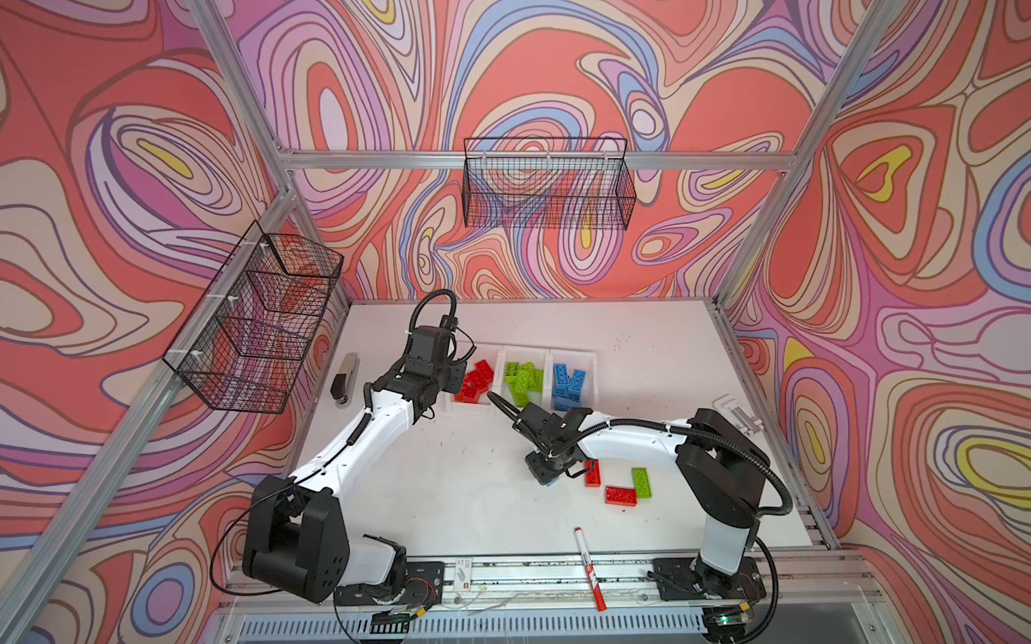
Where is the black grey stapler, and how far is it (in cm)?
(344, 380), 99.7 cm
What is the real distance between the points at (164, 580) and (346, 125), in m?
0.912
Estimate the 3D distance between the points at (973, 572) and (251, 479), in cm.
124.7
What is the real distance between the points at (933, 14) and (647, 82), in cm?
44.8
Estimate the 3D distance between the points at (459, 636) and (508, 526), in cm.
20.2
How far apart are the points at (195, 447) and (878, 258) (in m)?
1.280
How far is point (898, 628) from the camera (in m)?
0.708
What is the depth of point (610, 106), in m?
0.872
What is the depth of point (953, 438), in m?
0.607
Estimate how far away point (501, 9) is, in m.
0.741
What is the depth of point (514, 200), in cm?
105.2
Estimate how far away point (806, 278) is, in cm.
91.6
